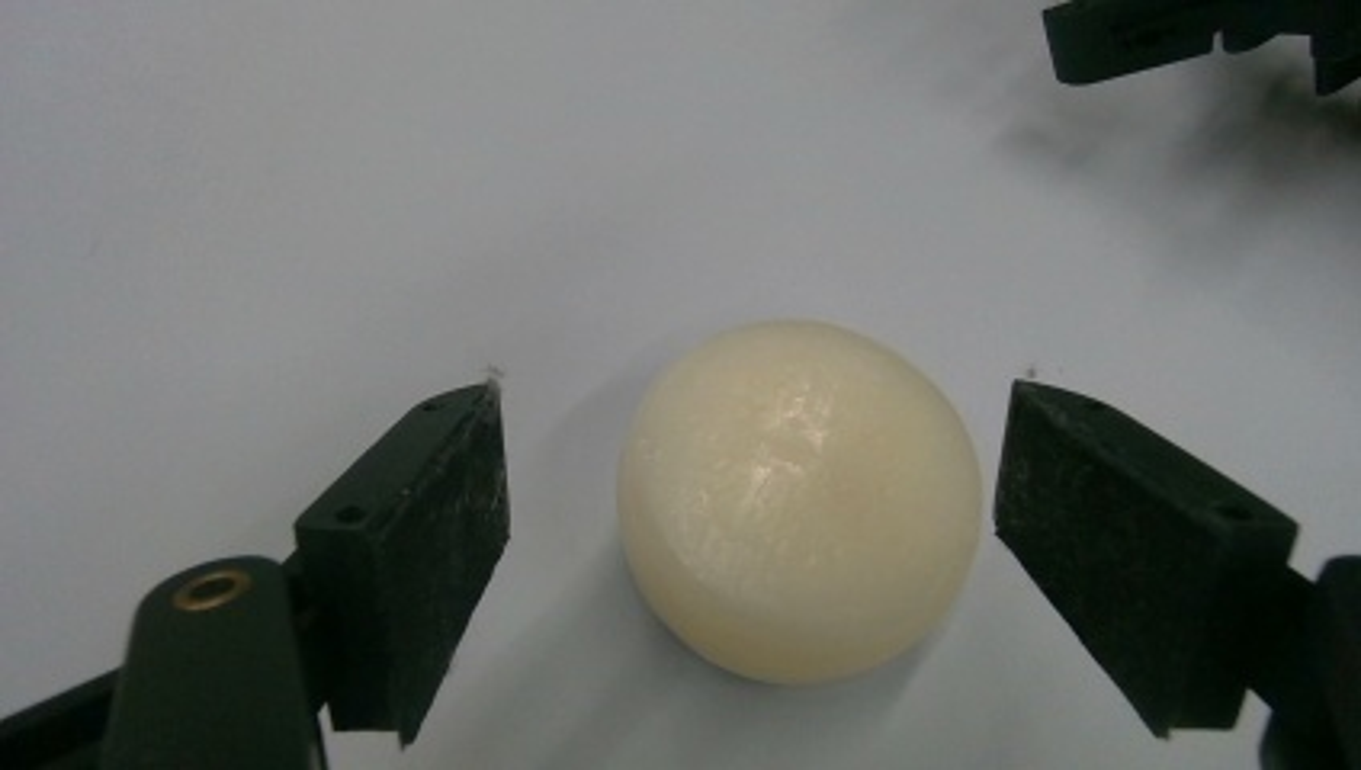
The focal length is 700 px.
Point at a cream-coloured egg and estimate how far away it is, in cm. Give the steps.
Position in the image: (800, 489)
Edge pixels: (621, 502), (980, 502)
Size in pixels = 980 - 621 = 359 px
True size ≈ 6.6 cm
Distance = focal length × true size / size in pixels = 700 × 6.6 / 359 = 12.9 cm
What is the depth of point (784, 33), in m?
0.249
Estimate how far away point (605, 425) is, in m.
0.162
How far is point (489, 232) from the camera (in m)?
0.192
